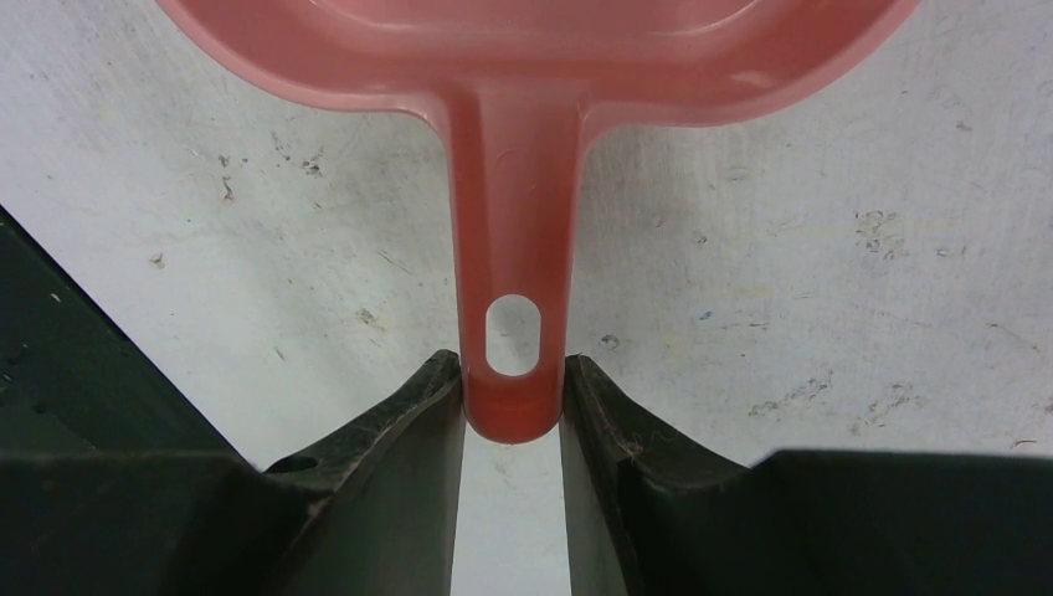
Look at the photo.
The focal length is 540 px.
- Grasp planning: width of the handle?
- around 26 millimeters
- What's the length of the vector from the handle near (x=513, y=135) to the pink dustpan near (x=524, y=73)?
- around 15 millimeters
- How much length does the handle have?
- around 82 millimeters
